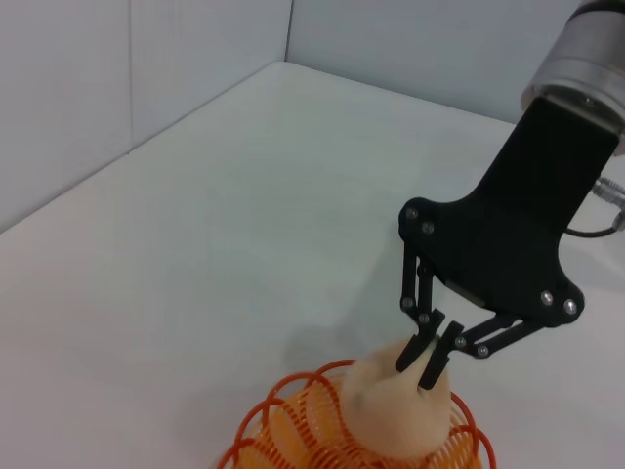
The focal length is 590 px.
Input: Pixel (236, 222) to the point near (395, 409), how far (centimeters)? Answer in a sentence.
Output: The actual distance between pixel (236, 222) and the point near (395, 409) is close to 28.2 cm.
Input: What distance separates the point near (395, 409) from the camera (centimeters)? Answer in a sentence.
Output: Looking through the camera, the point near (395, 409) is about 29.5 cm away.
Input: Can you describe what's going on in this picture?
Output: A black robotic gripper reaches in from the upper right, its two fingers at a pale, rounded object in an orange woven basket. The basket sits at the bottom of the view, and the surface around it is plain and whitish, with a pale wall-like panel at the upper left.
Input: Give me the direct distance from pixel (603, 411) to pixel (562, 205). (in centimeters) Tell me briefly.
Output: Straight-line distance, pixel (603, 411) to pixel (562, 205): 22.1 cm.
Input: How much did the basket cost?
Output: I can't tell the basket's price from a photo.
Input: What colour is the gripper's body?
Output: Mostly black.
